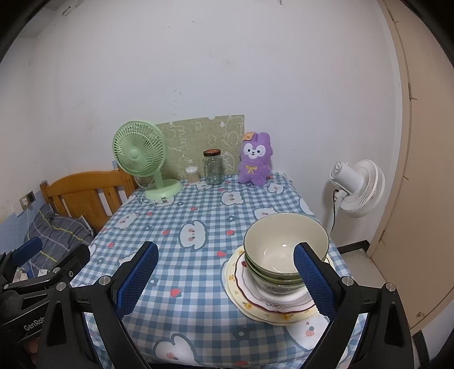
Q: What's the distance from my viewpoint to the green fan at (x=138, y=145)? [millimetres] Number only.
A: 516
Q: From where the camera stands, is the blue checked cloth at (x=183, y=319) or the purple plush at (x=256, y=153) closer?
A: blue checked cloth
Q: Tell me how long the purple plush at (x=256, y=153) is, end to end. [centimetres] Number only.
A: 22.0
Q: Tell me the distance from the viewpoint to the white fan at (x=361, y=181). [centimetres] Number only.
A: 60.6
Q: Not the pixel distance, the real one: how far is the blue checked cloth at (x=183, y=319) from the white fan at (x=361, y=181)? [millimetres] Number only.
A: 823
